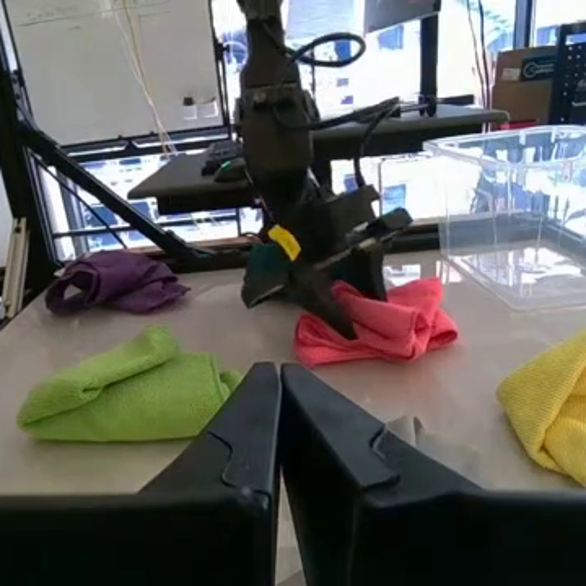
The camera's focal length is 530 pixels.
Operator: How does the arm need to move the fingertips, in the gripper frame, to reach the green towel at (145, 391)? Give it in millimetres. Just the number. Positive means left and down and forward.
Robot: +77, +147, +246
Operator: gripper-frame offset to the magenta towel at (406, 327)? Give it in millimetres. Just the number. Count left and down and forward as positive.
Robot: -131, +124, +311
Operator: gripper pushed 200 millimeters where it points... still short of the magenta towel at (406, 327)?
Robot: Yes.
